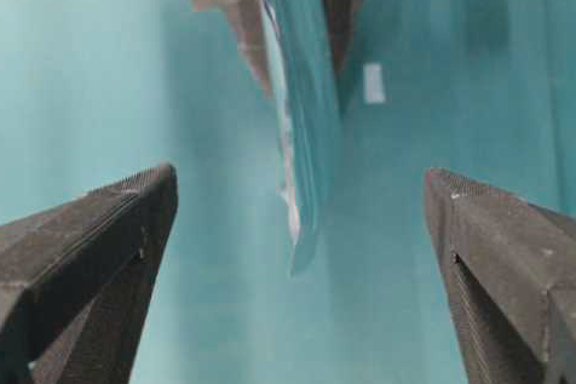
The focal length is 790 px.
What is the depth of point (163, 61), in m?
0.363
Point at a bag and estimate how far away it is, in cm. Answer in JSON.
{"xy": [297, 75], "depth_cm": 22.4}
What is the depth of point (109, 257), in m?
0.121
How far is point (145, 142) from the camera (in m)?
0.363
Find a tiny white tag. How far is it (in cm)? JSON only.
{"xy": [374, 81], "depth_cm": 37.0}
